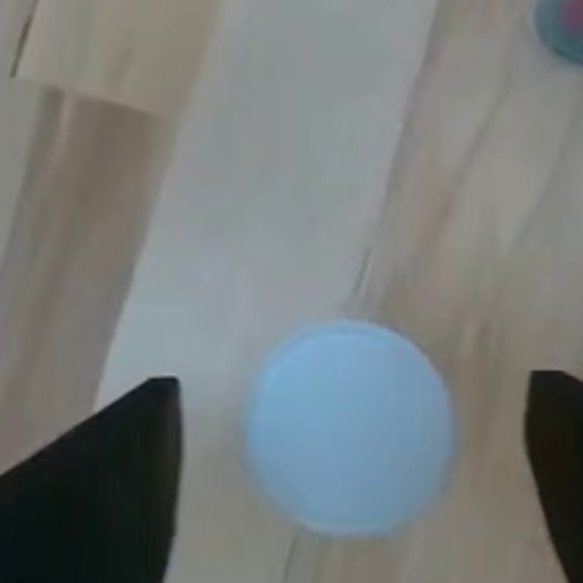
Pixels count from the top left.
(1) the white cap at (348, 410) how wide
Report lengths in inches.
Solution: about 1.0 in
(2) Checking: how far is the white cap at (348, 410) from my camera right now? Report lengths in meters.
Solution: about 0.102 m
